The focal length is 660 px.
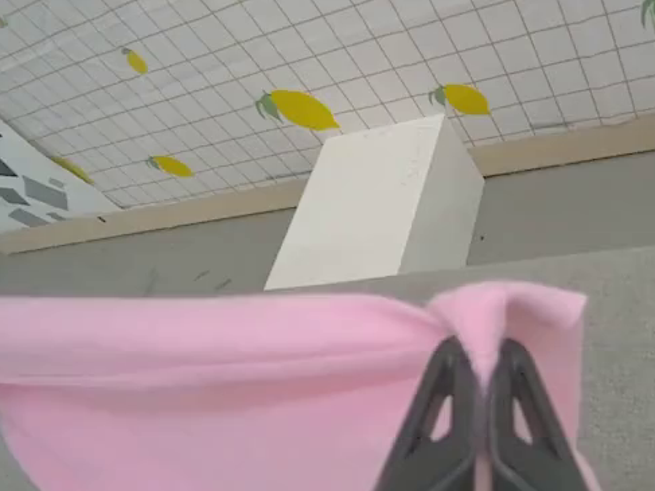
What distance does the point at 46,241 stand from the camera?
1.719 meters

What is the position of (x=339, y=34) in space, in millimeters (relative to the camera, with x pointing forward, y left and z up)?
(911, -21, 276)

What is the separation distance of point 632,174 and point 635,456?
2.136 ft

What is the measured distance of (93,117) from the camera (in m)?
1.242

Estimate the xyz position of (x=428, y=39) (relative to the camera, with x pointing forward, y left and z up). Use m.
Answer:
(0.866, -0.132, 0.262)

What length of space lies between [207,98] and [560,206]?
0.565 meters

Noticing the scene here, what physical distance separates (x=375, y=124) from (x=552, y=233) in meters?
0.316

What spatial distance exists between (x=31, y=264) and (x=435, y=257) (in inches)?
48.49

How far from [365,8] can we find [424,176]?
0.726ft

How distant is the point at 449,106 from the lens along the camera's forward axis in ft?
3.085

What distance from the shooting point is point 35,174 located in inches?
57.34

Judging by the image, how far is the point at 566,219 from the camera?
887 mm

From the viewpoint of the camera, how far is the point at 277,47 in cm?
96.6

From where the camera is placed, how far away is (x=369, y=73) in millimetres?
944

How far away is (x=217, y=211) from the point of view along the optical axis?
1.366 metres

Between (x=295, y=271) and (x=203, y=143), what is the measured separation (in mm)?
374

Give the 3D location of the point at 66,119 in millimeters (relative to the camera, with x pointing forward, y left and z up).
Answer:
(1265, 435, 213)

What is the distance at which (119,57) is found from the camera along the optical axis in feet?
3.577
